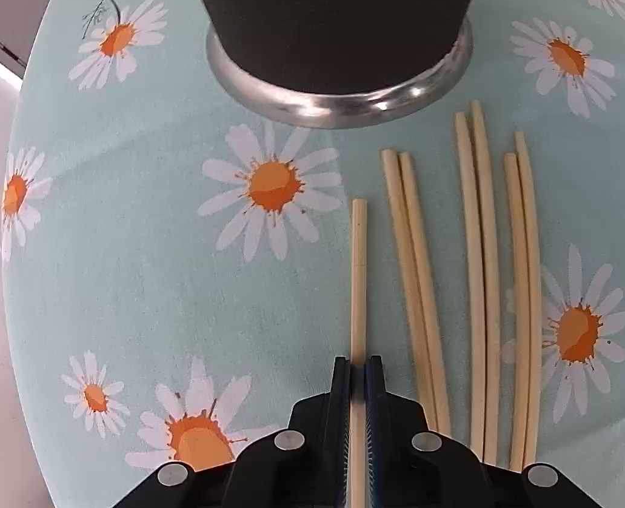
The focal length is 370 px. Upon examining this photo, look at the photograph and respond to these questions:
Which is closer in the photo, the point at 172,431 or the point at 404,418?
the point at 404,418

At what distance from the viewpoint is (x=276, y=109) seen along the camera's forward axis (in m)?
0.140

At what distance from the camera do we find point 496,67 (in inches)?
5.40

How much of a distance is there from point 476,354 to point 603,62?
0.168m

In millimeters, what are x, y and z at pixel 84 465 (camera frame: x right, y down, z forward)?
(-111, 95, 131)

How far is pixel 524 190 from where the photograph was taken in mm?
126

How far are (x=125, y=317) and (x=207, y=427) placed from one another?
5.4 cm

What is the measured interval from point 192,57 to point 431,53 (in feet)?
0.348

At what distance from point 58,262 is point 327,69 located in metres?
0.141

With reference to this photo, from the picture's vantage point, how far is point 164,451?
129mm

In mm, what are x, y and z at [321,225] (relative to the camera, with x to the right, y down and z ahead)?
(3, -10, 135)

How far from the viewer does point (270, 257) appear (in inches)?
5.30

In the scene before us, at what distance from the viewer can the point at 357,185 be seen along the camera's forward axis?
0.135m

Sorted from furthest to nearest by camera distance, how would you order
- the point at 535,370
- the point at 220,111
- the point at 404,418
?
the point at 220,111, the point at 535,370, the point at 404,418

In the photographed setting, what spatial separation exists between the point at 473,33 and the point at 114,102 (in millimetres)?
171

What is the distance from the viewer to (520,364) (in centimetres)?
11.7

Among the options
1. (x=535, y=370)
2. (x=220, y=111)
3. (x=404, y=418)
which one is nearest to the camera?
(x=404, y=418)

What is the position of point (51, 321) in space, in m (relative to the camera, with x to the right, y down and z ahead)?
(-0.123, 0.029, 0.141)

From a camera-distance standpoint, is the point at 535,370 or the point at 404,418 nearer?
the point at 404,418

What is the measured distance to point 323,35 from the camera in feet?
0.323

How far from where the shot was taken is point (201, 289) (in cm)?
13.6

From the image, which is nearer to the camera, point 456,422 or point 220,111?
point 456,422

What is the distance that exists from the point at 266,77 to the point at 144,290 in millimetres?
93
